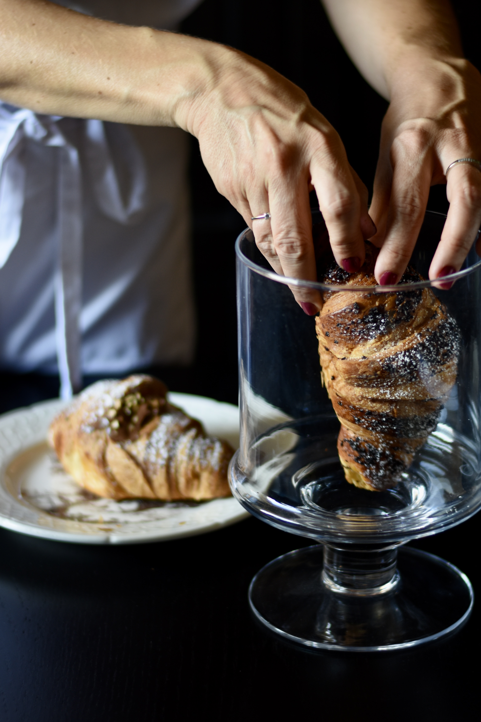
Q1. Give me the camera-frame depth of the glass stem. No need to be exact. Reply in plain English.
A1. Its depth is about 27 inches.

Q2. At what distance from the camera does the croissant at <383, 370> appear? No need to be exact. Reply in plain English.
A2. I'd say 25 inches.

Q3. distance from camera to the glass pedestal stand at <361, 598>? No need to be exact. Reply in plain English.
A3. About 28 inches from the camera.

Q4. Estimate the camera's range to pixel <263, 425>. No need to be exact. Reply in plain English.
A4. The camera is 27 inches from pixel <263, 425>.

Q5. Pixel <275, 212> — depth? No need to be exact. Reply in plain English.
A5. Close to 24 inches.

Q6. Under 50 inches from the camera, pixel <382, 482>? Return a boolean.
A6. True

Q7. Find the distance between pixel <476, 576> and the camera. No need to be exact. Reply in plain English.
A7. It's roughly 28 inches from the lens.

